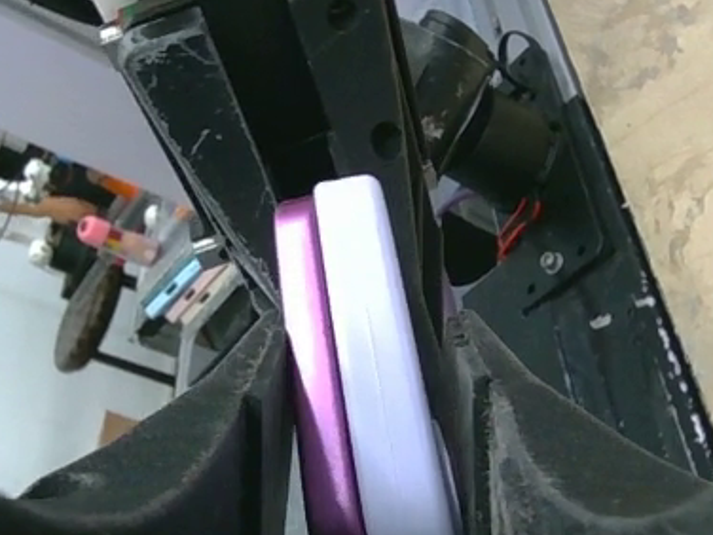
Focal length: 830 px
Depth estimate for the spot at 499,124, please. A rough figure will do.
48 cm

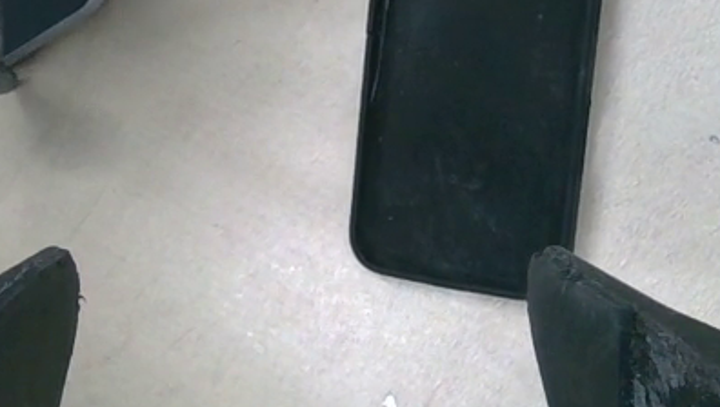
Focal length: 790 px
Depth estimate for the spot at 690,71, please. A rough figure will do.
24 cm

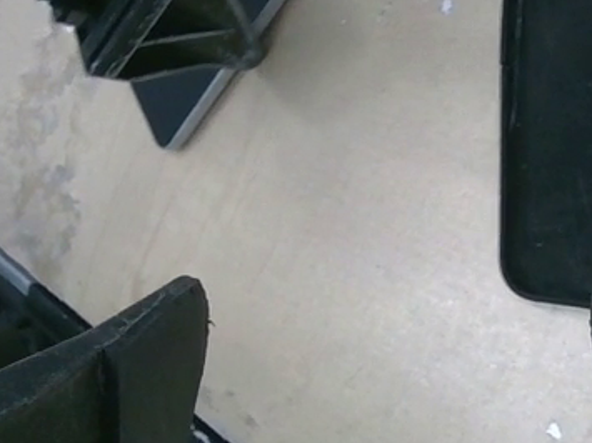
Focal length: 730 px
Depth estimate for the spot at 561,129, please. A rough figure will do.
24 cm

